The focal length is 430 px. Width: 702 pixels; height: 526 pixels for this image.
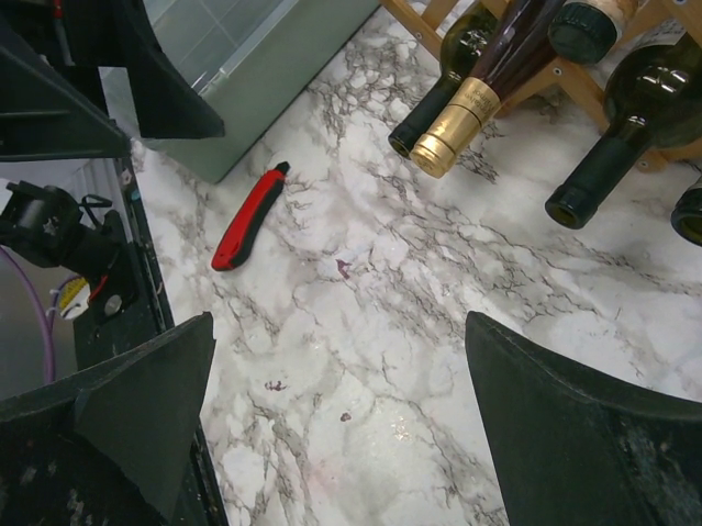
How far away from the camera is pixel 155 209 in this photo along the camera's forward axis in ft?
2.106

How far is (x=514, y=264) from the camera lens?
36.8 centimetres

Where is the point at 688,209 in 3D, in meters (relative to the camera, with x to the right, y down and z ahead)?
(0.146, -0.023, 0.183)

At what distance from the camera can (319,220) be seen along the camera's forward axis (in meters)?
0.488

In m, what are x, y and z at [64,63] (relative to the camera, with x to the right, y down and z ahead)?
(-0.191, -0.133, 0.286)

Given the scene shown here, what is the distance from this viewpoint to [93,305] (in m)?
0.589

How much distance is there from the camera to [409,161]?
1.537 feet

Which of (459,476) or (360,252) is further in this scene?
(360,252)

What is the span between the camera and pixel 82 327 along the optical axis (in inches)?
23.03

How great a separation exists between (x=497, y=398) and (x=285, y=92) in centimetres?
55.6

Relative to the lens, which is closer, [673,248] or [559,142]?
[673,248]

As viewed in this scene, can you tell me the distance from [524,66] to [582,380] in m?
0.253

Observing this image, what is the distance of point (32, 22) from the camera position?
0.885ft

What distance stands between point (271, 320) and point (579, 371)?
0.390 m

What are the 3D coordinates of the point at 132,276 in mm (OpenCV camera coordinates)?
(-296, 18, 581)

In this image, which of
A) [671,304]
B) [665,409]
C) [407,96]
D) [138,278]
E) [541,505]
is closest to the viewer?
[665,409]

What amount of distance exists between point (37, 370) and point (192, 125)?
0.481 metres

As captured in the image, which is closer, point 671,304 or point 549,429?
point 549,429

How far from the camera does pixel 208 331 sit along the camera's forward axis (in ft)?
0.476

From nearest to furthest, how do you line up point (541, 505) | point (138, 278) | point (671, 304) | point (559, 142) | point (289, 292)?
point (541, 505) → point (671, 304) → point (559, 142) → point (289, 292) → point (138, 278)

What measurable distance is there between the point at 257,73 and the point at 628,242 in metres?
0.445

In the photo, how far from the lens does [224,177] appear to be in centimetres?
59.9

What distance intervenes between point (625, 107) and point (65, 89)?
0.340 metres
